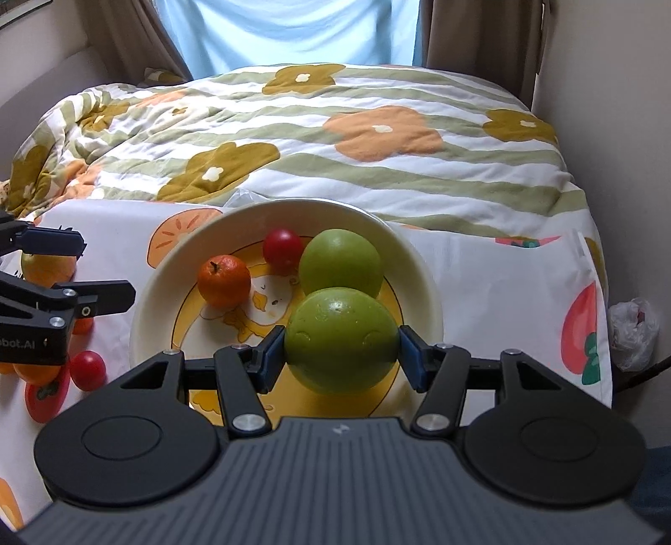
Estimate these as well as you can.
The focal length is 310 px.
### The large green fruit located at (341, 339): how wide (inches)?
1.8

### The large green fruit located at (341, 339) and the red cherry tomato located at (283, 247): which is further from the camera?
red cherry tomato

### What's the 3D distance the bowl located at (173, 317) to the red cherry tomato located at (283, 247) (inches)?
3.9

